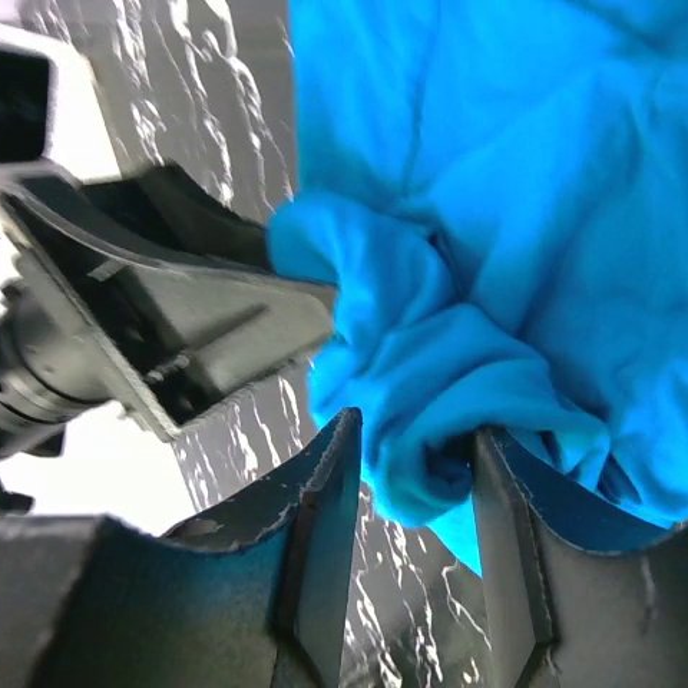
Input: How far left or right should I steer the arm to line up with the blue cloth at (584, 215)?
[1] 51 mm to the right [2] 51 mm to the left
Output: 1
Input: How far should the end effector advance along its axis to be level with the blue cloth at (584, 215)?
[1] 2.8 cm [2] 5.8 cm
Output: 2
